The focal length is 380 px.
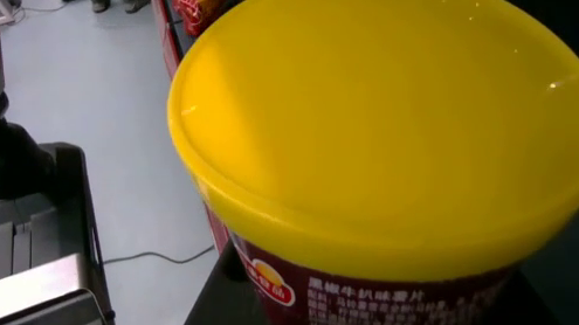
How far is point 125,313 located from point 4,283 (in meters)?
0.919

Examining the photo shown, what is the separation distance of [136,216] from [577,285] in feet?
4.877

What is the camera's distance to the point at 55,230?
1.676ft

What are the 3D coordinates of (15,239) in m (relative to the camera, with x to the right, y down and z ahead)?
(-0.340, 0.097, 0.506)

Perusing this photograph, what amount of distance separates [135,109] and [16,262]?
4.989 ft

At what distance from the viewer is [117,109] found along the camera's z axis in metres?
1.936

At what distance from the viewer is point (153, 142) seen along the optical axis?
1737 millimetres

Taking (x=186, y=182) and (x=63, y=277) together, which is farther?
(x=186, y=182)

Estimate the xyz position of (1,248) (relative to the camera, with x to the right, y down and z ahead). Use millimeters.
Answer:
(-351, 106, 498)

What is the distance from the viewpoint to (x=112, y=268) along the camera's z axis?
1400 mm

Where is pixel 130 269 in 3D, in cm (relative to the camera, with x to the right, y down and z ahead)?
(-55.3, 37.7, 138.2)

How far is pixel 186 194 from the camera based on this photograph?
59.74 inches

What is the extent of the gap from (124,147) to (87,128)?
0.291m

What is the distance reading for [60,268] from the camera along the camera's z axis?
46.8cm

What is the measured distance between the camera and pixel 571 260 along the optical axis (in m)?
0.264

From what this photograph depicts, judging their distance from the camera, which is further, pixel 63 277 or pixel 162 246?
pixel 162 246

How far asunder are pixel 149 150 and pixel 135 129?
0.558 feet

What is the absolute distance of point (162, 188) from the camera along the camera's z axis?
1564 mm

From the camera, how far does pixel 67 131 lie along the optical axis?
1.923 m

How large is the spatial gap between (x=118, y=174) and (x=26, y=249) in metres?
1.240
